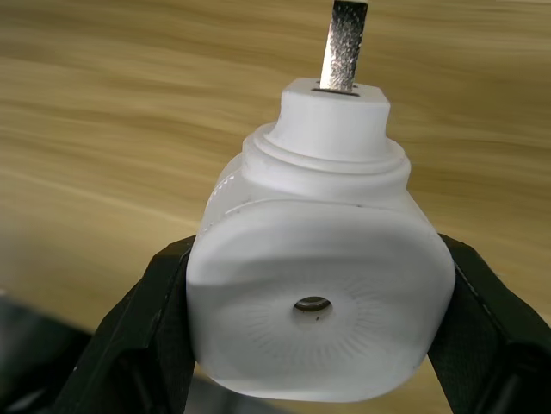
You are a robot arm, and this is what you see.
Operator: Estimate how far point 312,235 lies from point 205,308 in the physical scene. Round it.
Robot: ~0.03 m
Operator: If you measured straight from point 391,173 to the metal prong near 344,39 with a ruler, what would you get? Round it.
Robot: ~0.03 m
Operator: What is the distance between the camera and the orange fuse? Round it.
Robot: I can't spot any orange fuse.
